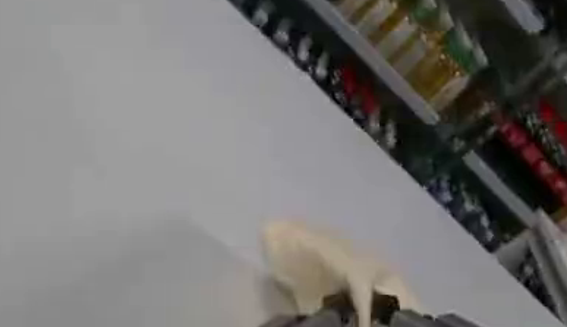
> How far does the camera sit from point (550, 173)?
It's about 1.39 m away.
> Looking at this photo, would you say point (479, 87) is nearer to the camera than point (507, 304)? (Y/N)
N
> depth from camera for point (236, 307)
It's roughly 0.26 m from the lens.
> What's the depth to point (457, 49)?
Roughly 1.28 m.
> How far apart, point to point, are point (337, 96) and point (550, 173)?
About 0.69 m, straight-line.
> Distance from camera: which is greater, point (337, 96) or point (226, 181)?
Point (337, 96), I'd say.
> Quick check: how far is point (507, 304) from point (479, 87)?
My estimate is 0.86 m.
